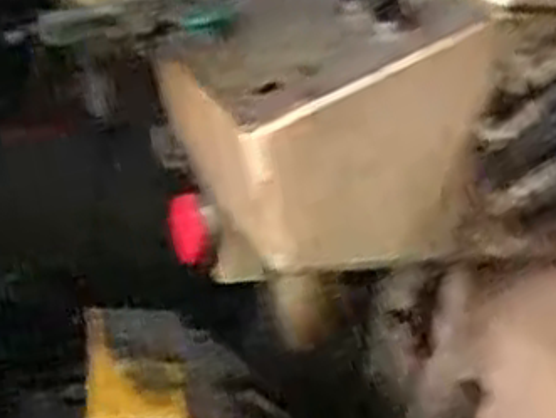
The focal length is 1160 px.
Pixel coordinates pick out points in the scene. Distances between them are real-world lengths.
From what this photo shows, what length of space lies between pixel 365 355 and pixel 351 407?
65 millimetres

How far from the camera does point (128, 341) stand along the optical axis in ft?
4.13

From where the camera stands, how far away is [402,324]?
137.1 cm

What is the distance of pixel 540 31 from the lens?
35.42 inches

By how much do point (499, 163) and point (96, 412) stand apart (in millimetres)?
474

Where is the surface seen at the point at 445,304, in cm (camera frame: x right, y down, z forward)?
(19.6, 11.2, 137.7)

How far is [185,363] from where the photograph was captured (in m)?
1.24

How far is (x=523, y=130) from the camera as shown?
0.86 metres

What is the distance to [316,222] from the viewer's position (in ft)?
2.97

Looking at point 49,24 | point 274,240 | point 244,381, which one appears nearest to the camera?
point 274,240

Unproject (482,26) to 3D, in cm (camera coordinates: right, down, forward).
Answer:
(15.3, -13.7, 87.2)

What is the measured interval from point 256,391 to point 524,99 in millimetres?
526

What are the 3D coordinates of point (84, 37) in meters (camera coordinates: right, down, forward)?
(-0.181, -0.160, 1.076)

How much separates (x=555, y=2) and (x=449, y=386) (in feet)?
1.92

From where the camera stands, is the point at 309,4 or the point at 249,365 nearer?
the point at 309,4

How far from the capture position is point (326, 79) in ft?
2.87

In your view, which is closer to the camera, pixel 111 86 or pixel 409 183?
pixel 409 183

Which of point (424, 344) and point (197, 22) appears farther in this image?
point (424, 344)

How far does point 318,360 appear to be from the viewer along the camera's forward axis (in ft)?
4.42

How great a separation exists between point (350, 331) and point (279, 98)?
0.52 meters

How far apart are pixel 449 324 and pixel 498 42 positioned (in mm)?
540

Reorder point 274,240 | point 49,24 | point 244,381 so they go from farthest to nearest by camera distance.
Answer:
point 244,381, point 49,24, point 274,240

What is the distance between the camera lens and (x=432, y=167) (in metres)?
0.94
